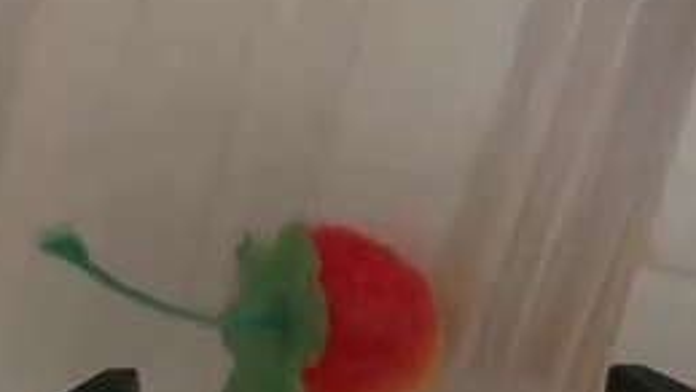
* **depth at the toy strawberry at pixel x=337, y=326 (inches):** 4.3
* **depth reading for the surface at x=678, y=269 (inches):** 4.8
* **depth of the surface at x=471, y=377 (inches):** 4.9
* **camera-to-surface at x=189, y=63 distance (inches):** 4.9
